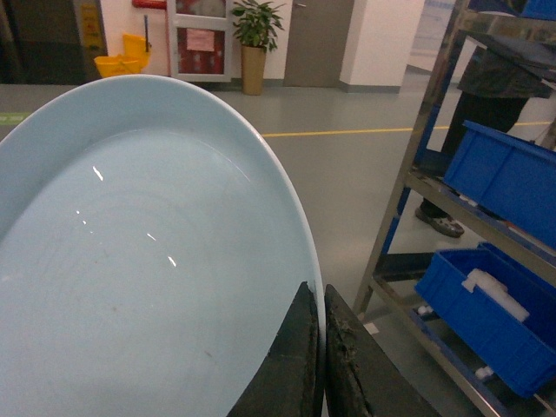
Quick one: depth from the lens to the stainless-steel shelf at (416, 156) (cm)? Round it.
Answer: 101cm.
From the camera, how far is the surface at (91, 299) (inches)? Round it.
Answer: 5in.
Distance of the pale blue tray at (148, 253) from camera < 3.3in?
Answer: Nope.
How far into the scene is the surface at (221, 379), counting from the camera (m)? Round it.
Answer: 0.11m.
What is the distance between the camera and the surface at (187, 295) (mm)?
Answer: 122mm.
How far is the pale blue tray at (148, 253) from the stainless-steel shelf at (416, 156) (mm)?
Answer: 995mm.
